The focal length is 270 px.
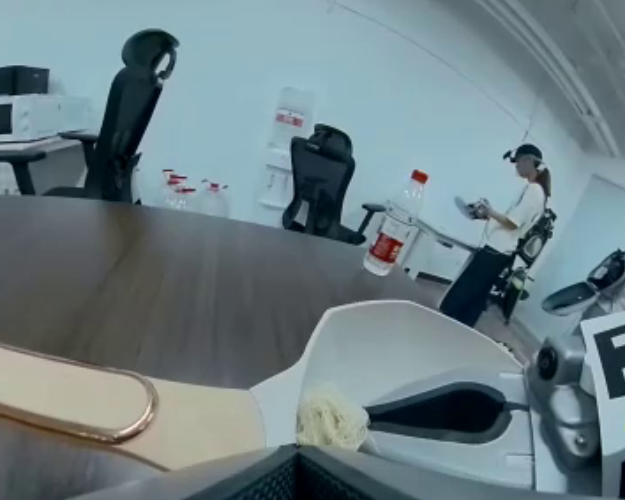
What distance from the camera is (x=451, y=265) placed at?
3.329 m

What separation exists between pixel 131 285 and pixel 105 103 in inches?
93.09

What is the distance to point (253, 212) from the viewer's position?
2.333 meters

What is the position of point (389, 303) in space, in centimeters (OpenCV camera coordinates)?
(8.0, 5.3, 26.8)

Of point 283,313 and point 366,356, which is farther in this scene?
point 283,313

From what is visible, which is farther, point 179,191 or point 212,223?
point 179,191

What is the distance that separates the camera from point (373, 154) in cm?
249.3

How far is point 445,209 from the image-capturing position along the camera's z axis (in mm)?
2874

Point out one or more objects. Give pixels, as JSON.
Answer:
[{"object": "handle", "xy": [25, 391]}]

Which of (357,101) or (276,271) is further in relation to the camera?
(357,101)

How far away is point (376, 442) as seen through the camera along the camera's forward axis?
116 mm

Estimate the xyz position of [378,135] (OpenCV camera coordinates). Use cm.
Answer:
(60.2, -106.7, 245.4)

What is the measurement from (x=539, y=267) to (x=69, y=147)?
5.886 metres

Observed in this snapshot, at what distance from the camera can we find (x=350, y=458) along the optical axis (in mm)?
79

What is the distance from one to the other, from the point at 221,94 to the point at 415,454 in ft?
8.067

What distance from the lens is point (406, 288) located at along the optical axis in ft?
1.905

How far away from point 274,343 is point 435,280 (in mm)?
3515

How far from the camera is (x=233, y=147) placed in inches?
84.59
